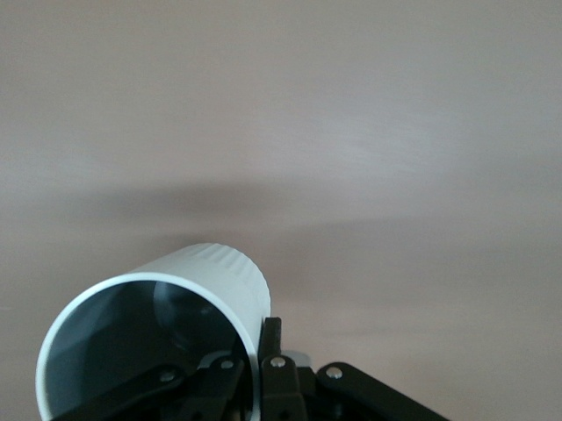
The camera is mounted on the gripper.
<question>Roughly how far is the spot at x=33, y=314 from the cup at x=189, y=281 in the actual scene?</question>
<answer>27.7 centimeters</answer>
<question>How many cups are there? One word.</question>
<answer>One</answer>
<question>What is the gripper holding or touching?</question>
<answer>A white cup</answer>
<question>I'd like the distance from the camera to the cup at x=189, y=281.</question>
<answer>12.9 centimeters</answer>
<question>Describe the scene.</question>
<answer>A black robotic gripper is at the bottom of the view, with a white cylindrical cup tipped on its side and its open end facing the camera. Behind them is a plain, slightly shiny beige-grey surface with soft shadows and faint reflections.</answer>
